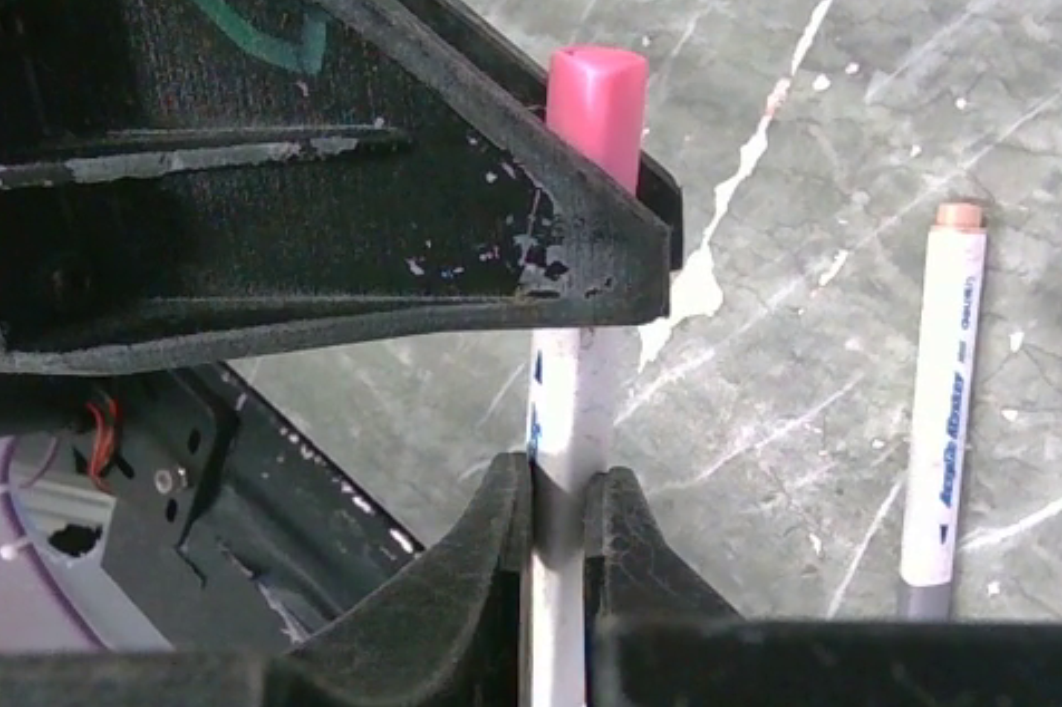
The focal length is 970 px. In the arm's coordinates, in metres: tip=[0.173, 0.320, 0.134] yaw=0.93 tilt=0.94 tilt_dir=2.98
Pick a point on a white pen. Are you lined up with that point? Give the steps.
White pen: pixel (953, 255)
Where the gripper would land if it went straight down: (846, 410)
Error right in the picture ≈ 0.029 m
Error up in the picture ≈ 0.040 m
Picture right, in the arm's axes = (cos(yaw), sin(yaw)) = (cos(0.93), sin(0.93)) = (0.598, 0.802)
Picture up, in the arm's axes = (-sin(yaw), cos(yaw)) = (-0.802, 0.598)
Move = error right × picture right + error up × picture up = 0.029 × (0.598, 0.802) + 0.040 × (-0.802, 0.598) = (-0.015, 0.047) m
New position = tip + move = (0.173, 0.320) + (-0.015, 0.047) = (0.158, 0.367) m
Distance to move = √((-0.015)² + 0.047²) = 0.049 m
Lined up (within 0.02 m)? 0.049 ≥ 0.02, so no
